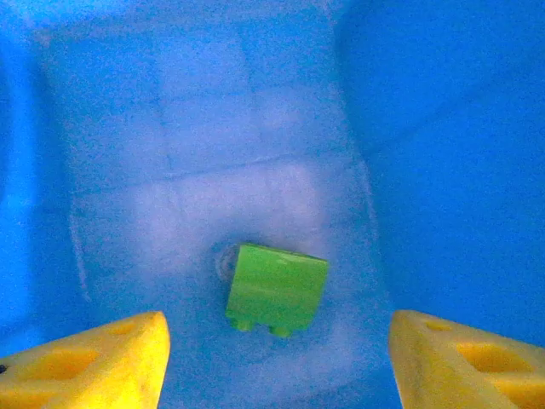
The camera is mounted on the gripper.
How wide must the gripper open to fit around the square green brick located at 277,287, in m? 0.031 m.
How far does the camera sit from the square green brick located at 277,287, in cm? 11.8 cm.
